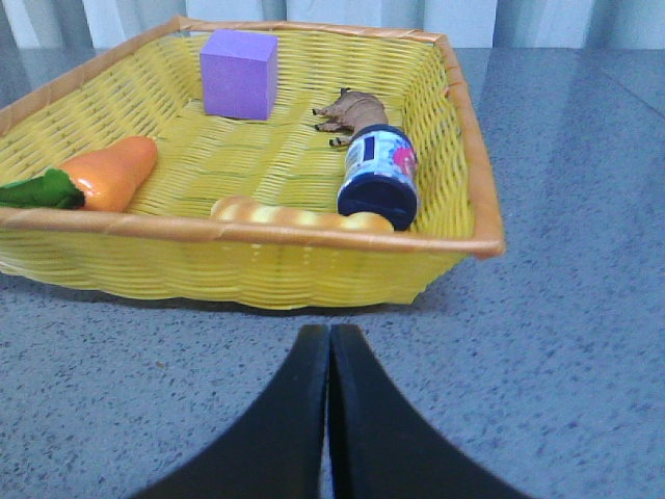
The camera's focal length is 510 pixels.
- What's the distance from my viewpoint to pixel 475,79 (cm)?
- Estimated at 59.1 cm.
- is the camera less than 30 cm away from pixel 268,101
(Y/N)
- N
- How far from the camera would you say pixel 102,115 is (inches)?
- I'd say 15.2 in.
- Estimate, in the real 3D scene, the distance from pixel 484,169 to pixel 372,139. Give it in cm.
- Approximately 8.7 cm.
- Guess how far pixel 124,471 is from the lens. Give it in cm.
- The camera is 20.6 cm from pixel 124,471.
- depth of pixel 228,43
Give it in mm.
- 463 mm.
